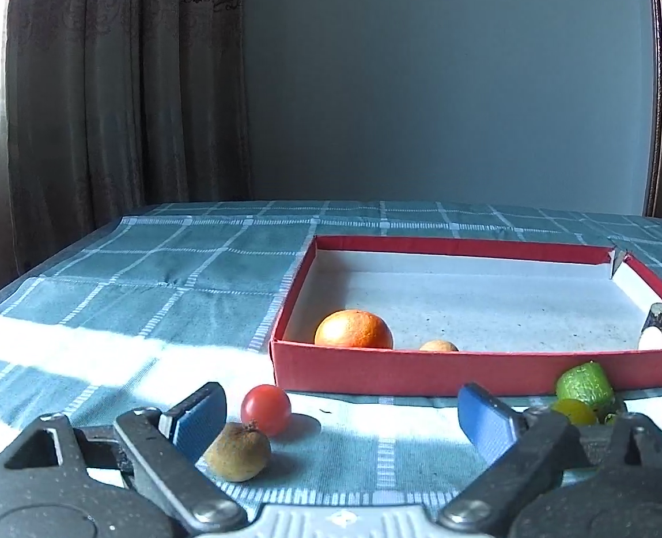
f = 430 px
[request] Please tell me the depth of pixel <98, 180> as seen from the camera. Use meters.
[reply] approx. 0.803 m
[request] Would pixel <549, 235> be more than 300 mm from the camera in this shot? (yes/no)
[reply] yes
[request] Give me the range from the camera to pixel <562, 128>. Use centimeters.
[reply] approx. 101.6 cm
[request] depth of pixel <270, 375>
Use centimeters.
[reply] approx. 25.5 cm
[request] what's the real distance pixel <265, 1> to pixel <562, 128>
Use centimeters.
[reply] approx. 97.0 cm
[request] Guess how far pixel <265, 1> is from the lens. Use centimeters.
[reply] approx. 116.4 cm
